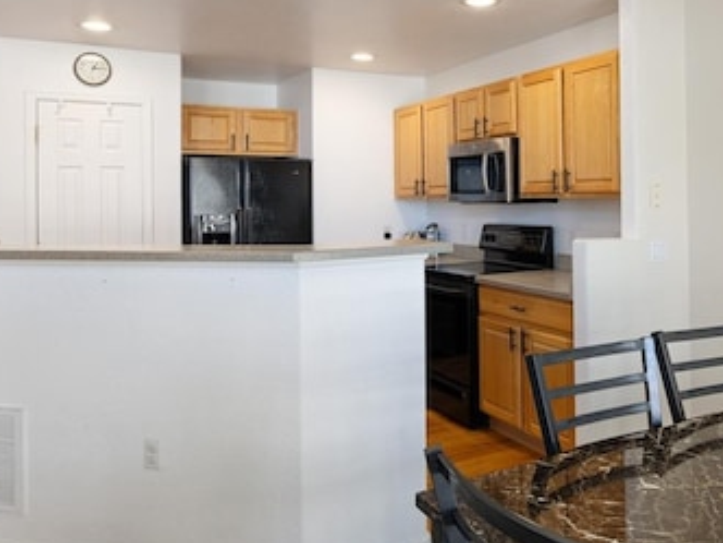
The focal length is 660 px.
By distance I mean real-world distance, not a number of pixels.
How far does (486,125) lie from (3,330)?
2689mm

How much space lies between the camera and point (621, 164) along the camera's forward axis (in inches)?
118

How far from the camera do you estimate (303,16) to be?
11.6 ft

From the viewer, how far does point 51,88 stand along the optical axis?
4392 millimetres

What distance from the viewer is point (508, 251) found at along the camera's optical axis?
4.40 metres

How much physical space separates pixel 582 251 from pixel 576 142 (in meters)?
0.77

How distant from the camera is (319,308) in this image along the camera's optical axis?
2.44 metres

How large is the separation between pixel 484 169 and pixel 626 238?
1.30 m

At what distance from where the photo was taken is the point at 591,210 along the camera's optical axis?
12.4ft

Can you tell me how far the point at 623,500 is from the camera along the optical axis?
4.00ft

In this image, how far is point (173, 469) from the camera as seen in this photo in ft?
8.75

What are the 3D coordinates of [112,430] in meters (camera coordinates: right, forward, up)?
(-0.88, 2.74, -0.57)

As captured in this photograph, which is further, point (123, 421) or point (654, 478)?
point (123, 421)

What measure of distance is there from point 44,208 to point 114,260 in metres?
2.10

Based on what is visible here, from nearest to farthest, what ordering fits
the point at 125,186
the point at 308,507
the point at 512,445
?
the point at 308,507
the point at 512,445
the point at 125,186

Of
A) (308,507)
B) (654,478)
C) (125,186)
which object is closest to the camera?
(654,478)

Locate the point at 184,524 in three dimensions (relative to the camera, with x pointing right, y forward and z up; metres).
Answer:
(-0.61, 2.67, -0.89)

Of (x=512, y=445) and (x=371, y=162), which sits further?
(x=371, y=162)

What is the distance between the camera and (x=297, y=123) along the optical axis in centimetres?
539

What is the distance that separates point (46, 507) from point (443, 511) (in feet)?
7.55

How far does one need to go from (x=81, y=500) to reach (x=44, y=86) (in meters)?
2.67

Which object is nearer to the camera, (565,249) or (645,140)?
(645,140)

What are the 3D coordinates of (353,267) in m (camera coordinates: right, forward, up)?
(-0.01, 2.50, 0.02)
